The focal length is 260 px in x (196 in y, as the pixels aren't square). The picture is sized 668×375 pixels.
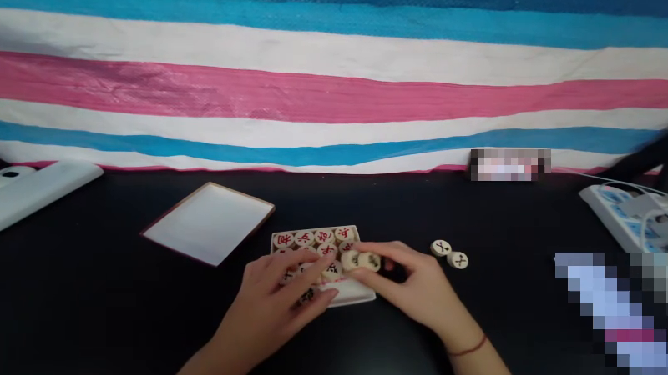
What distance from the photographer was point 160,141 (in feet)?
1.158

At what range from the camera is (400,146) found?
402mm

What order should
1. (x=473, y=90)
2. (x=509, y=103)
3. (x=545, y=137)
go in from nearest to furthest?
(x=473, y=90) < (x=509, y=103) < (x=545, y=137)

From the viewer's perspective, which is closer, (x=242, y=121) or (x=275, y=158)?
(x=242, y=121)

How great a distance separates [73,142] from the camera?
366 millimetres

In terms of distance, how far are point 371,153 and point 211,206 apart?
0.260m

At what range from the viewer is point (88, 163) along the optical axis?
1.410 feet

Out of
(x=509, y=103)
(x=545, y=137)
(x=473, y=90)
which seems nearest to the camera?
(x=473, y=90)

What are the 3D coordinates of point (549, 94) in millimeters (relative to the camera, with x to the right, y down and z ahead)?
(276, -156, 305)

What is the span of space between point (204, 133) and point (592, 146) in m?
0.667

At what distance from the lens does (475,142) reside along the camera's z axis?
445 mm

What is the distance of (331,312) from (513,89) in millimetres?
459

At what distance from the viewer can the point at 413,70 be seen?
238mm

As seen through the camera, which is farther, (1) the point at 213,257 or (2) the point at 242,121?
(1) the point at 213,257

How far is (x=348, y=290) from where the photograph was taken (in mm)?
361

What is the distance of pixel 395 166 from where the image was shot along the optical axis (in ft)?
1.608

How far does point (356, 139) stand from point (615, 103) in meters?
0.396

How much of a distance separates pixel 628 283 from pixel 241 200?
1.819ft

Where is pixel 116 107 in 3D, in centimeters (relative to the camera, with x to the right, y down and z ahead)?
(-23.6, -11.6, 27.7)

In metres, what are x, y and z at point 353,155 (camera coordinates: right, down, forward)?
(0.030, -0.066, 0.395)

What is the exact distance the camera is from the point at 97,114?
294mm

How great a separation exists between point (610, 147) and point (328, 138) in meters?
0.551
